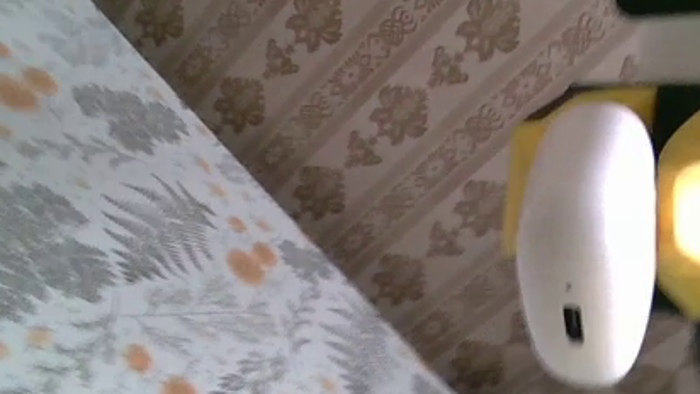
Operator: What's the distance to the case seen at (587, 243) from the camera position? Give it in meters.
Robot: 0.103 m
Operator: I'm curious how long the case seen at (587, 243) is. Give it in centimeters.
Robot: 5.0 cm
